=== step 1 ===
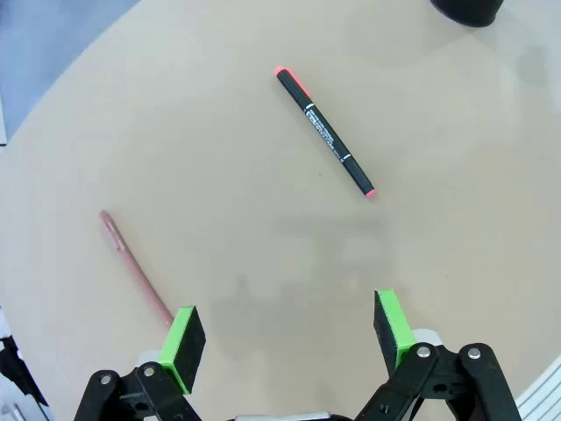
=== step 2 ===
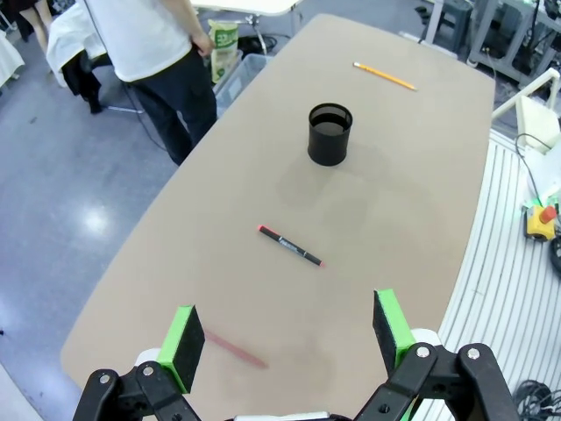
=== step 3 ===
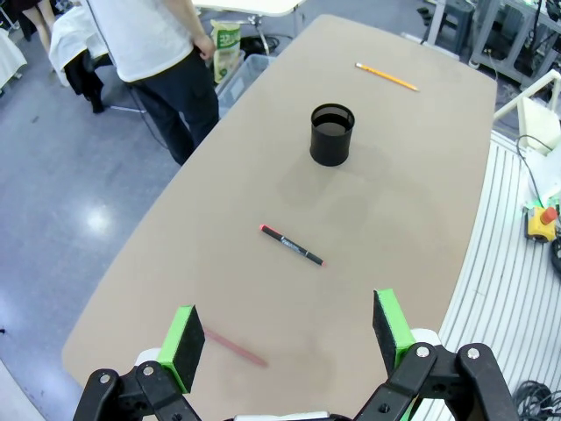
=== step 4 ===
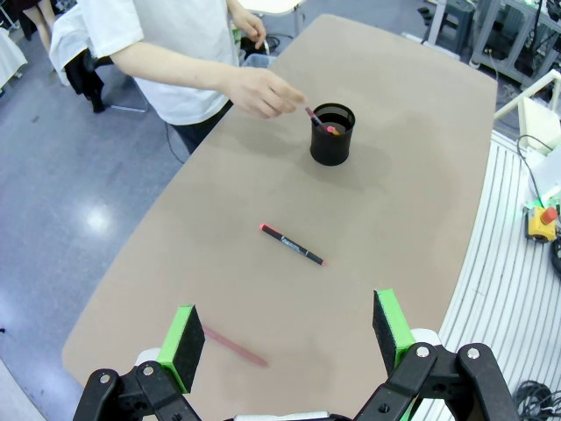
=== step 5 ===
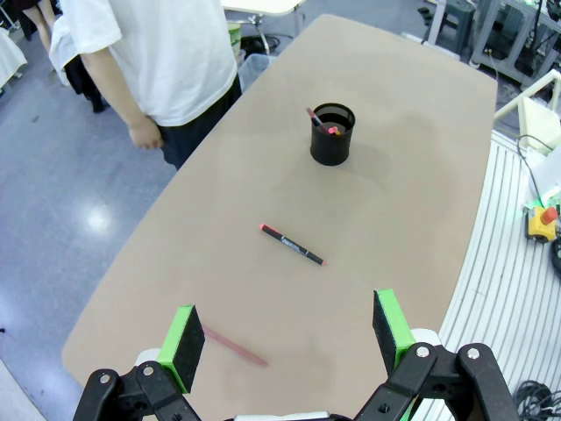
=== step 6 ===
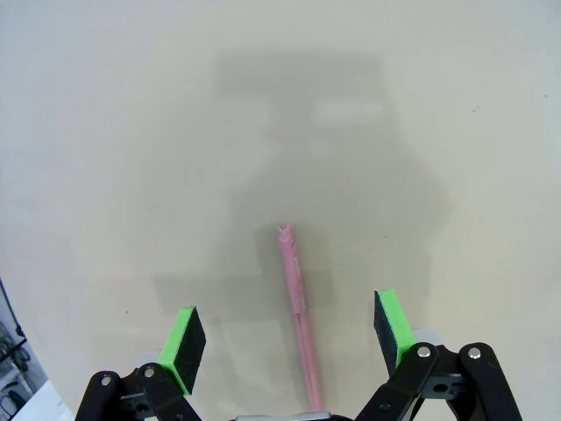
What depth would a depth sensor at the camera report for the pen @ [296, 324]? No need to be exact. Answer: 174mm
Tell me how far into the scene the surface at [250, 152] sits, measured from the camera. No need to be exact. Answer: 154mm
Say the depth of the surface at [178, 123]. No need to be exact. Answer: 153mm
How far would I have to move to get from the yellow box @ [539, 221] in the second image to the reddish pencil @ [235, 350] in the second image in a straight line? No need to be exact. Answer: 787mm
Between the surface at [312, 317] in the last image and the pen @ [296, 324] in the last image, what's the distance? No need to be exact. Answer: 10mm
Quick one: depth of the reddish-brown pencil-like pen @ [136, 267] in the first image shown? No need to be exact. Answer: 270mm
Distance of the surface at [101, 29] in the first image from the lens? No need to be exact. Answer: 315mm
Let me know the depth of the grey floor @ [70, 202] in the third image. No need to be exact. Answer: 1761mm
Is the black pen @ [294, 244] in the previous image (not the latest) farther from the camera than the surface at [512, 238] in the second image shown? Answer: nope
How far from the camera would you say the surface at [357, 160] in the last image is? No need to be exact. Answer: 150mm
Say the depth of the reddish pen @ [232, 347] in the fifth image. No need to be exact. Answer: 503mm
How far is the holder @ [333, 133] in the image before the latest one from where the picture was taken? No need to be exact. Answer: 553mm
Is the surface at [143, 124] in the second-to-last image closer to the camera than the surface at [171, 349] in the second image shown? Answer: nope
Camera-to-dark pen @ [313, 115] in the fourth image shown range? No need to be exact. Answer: 570mm
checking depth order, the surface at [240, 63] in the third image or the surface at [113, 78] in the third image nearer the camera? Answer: the surface at [240, 63] in the third image
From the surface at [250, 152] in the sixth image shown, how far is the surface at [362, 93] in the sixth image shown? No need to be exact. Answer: 62mm
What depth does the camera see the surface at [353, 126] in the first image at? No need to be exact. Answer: 254mm
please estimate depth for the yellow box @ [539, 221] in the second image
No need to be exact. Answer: 638mm
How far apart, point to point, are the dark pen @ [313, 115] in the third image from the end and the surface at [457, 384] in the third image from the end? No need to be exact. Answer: 543mm
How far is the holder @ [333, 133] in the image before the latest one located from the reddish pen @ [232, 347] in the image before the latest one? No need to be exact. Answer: 410mm
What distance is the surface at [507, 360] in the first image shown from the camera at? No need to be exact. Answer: 212mm
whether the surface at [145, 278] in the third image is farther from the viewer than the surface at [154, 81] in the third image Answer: nope
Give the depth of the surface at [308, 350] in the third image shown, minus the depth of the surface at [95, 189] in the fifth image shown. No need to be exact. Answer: -1293mm
